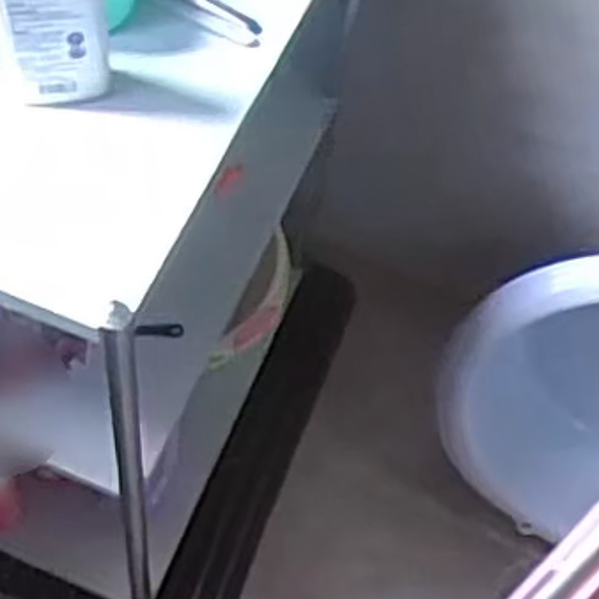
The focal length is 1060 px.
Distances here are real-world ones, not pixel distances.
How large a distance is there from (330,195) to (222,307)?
0.240 m

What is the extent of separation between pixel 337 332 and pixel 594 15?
602 mm

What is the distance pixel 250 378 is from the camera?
1.473m

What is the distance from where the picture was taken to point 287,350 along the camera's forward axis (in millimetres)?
1573

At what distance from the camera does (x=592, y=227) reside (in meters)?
1.550

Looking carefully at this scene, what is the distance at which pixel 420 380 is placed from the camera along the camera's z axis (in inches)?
63.45

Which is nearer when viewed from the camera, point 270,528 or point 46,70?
point 46,70

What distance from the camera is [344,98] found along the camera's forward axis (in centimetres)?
132.7

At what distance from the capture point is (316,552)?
1.499 meters

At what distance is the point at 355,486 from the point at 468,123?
53.4 cm

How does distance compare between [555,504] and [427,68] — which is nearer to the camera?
[427,68]

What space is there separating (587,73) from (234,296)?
0.519m

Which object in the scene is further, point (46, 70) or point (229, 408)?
point (229, 408)

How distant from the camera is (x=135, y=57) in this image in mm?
882

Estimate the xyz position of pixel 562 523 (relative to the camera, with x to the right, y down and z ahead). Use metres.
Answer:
(0.358, 0.306, 1.505)

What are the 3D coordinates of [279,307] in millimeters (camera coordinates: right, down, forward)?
(-29, 11, 1472)

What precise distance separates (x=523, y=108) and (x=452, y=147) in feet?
0.348

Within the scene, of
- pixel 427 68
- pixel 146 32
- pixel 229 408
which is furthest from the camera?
pixel 229 408

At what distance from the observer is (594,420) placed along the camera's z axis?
149.8 centimetres

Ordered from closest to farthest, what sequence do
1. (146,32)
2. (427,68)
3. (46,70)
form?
(46,70)
(146,32)
(427,68)

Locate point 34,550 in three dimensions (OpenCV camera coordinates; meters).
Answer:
(-0.343, 0.324, 1.370)

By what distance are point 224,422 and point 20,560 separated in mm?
324

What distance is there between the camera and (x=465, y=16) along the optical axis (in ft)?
4.072
